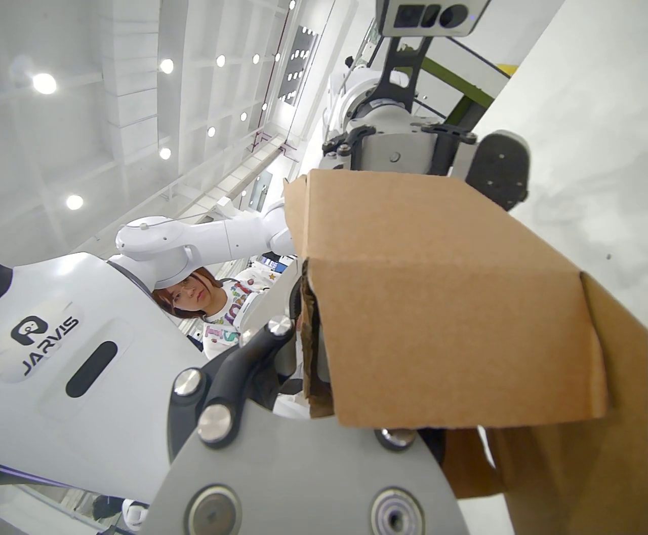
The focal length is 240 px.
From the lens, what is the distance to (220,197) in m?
5.473

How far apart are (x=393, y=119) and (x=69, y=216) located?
5207mm

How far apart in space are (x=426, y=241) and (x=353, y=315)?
32 millimetres

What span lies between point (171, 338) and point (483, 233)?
0.425m

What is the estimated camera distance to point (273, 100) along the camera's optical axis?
5.901 metres

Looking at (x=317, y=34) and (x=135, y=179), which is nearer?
(x=135, y=179)

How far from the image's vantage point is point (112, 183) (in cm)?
391.1

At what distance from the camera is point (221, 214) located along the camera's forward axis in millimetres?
5233

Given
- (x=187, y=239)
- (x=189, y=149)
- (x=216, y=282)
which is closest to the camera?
(x=187, y=239)

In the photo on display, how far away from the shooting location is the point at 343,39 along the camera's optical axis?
461.5 cm

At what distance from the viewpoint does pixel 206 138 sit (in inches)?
196.59

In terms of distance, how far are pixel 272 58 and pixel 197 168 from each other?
10.343 ft

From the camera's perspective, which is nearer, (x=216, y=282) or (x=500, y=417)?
(x=500, y=417)

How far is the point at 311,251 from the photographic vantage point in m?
0.061

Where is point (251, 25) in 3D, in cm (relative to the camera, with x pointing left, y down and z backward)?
(138.2, -456.5, -454.8)

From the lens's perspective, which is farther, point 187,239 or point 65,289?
point 187,239

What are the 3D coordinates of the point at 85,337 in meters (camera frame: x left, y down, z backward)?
(0.277, 0.100, -0.261)

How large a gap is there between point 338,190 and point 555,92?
379 millimetres

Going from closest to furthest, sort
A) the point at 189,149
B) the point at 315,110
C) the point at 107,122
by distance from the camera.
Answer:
the point at 107,122 → the point at 189,149 → the point at 315,110

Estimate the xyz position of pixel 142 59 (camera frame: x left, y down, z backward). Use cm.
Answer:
(276.9, -301.3, -345.2)

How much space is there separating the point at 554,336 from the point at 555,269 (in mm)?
18

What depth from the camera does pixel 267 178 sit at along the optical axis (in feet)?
19.812

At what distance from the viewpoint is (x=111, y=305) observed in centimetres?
30.3
